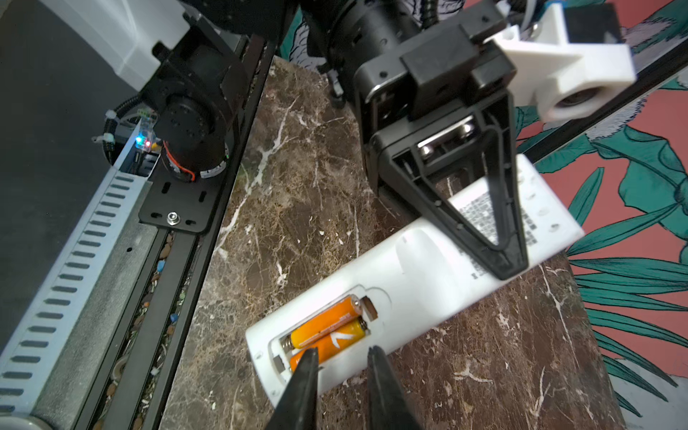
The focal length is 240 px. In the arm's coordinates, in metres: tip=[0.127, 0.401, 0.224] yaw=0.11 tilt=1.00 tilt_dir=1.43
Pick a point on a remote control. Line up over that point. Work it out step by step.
Remote control: pixel (409, 275)
Going straight down, the gripper lands at: (269, 359)
Offset right in the image ≈ 0.040 m
Offset up in the image ≈ 0.036 m
Image right, in the arm's axes = (cos(yaw), sin(yaw)) = (cos(0.11), sin(0.11)) = (0.994, 0.110)
Image up, in the arm's axes = (-sin(yaw), cos(yaw)) = (-0.110, 0.994)
Move = offset right × image right + offset up × image up = 0.040 × (0.994, 0.110) + 0.036 × (-0.110, 0.994) = (0.036, 0.040) m
New position = tip + move = (0.127, 0.401) + (0.036, 0.040) = (0.163, 0.441) m
Length of the move = √(0.036² + 0.040²) = 0.054 m
Lined up before moving (within 0.02 m)? 0.054 ≥ 0.02, so no
